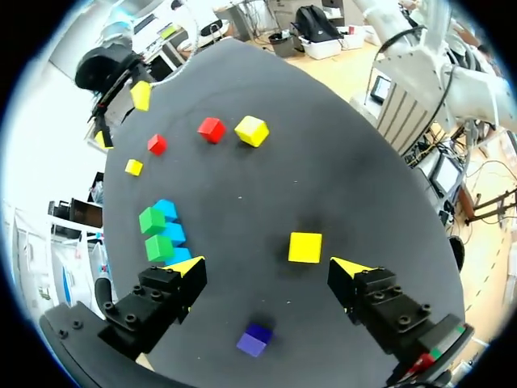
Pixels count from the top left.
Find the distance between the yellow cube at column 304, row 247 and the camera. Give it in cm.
16.4 cm
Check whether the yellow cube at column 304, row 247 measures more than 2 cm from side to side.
yes
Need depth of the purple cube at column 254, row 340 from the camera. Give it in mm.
147 mm
